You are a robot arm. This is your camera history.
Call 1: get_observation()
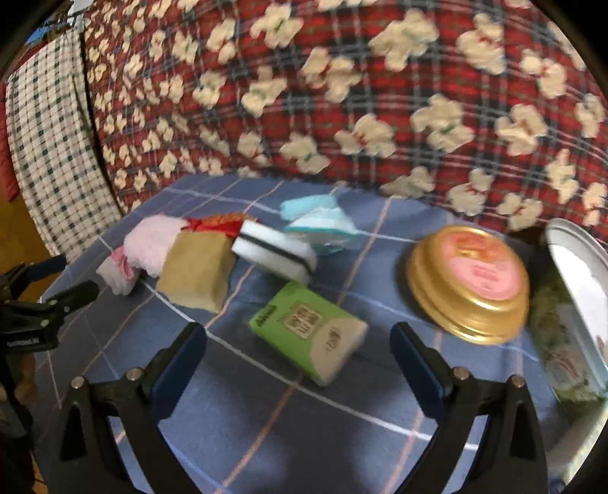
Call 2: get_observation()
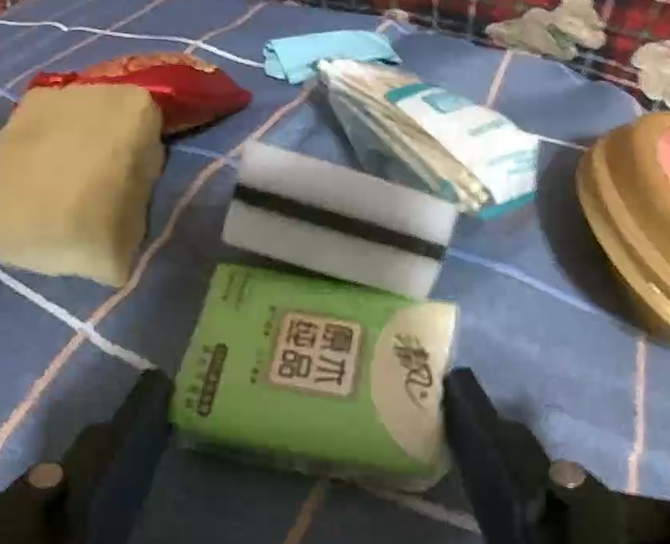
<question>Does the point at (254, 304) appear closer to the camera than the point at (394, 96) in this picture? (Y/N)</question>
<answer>Y</answer>
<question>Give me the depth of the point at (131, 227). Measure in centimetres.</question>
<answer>It's roughly 15.5 cm from the lens.</answer>
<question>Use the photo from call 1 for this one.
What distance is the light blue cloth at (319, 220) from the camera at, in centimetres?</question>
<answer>Estimated at 16.2 cm.</answer>
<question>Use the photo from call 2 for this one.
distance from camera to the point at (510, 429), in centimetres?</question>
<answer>Approximately 9.3 cm.</answer>
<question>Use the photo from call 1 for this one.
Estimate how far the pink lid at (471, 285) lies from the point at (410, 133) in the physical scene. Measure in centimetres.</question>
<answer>That's roughly 19.9 cm.</answer>
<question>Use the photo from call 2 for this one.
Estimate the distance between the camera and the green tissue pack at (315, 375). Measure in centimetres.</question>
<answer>11.4 cm, roughly.</answer>
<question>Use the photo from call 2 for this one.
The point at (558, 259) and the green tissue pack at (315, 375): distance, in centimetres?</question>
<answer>I get 11.5 cm.</answer>
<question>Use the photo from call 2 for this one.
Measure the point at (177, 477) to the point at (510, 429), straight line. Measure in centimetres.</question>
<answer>They're about 8.7 cm apart.</answer>
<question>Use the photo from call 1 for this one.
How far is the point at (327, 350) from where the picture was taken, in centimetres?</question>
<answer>I'd estimate 13.9 cm.</answer>
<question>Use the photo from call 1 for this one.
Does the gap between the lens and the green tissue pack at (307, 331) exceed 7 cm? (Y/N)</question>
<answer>Y</answer>
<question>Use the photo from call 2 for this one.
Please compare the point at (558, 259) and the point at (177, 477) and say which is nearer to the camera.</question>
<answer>Looks like the point at (177, 477).</answer>
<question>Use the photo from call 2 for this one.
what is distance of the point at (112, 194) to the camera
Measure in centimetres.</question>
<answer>The depth is 13.8 cm.</answer>
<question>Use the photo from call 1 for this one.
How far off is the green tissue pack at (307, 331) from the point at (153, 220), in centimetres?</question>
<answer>Roughly 20.5 cm.</answer>
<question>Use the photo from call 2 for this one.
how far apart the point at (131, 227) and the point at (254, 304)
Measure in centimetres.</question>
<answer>Roughly 6.0 cm in a straight line.</answer>
